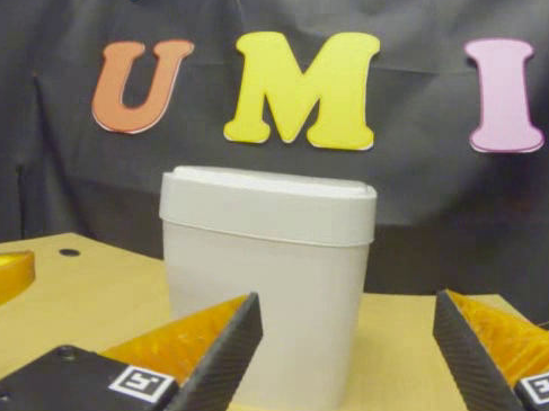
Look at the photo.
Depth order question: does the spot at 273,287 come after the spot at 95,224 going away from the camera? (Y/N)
N
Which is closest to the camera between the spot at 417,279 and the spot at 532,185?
the spot at 532,185
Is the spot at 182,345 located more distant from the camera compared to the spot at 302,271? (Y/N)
N
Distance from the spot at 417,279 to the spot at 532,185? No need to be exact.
34 cm
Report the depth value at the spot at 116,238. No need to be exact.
95 cm
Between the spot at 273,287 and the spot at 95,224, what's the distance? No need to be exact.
83 cm
